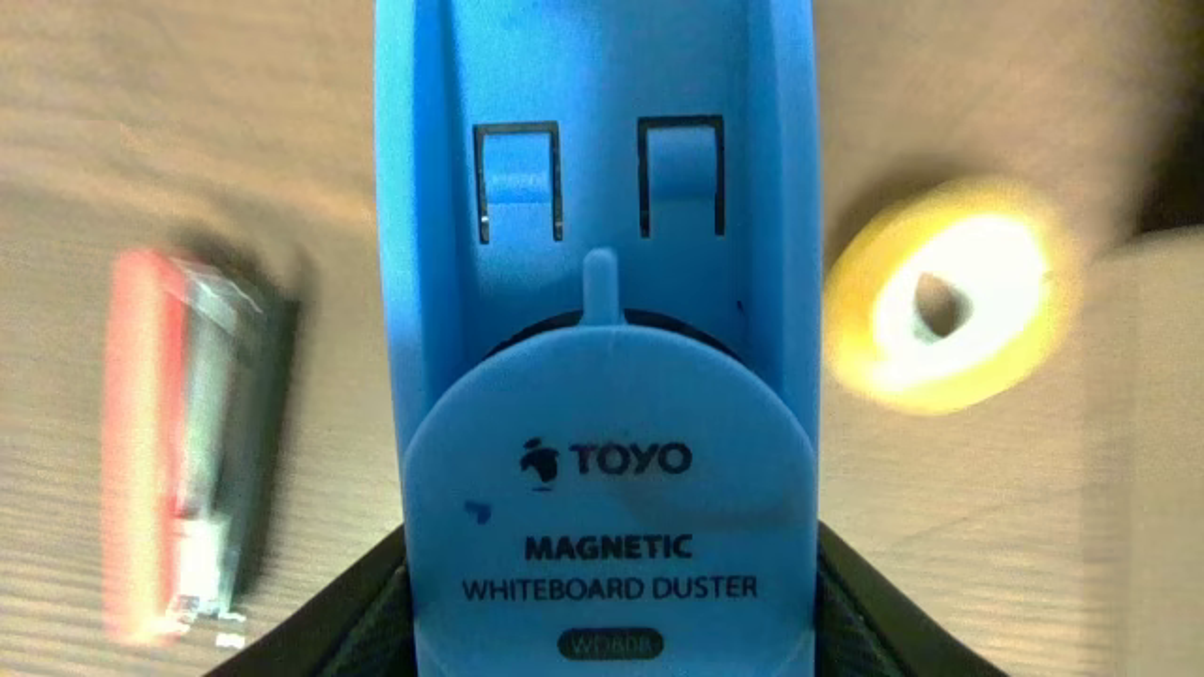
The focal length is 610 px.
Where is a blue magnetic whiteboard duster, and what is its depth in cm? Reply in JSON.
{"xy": [599, 143], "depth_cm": 8.0}
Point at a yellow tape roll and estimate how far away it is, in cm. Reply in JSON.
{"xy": [975, 236], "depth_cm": 15.8}
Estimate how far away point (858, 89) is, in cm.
17.4
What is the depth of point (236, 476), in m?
0.167
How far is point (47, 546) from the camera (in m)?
0.184
